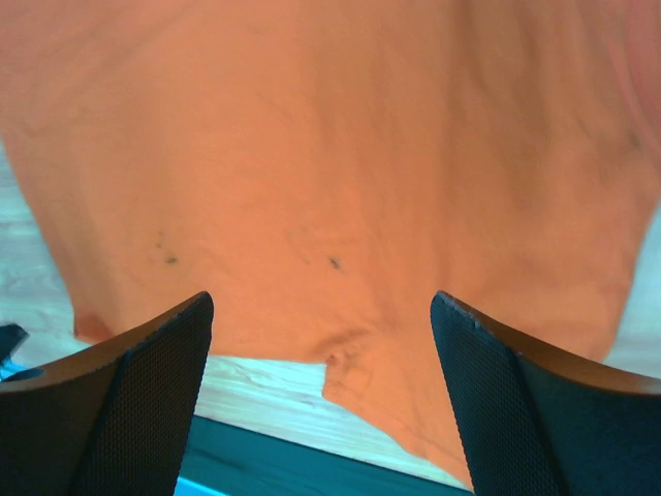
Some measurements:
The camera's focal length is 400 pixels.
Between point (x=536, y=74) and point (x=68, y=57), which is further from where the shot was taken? point (x=68, y=57)
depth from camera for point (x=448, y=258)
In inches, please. 11.1
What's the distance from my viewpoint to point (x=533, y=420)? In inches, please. 3.1
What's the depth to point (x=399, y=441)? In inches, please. 14.2
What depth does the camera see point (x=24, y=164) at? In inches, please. 18.2
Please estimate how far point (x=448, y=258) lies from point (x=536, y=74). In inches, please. 4.9
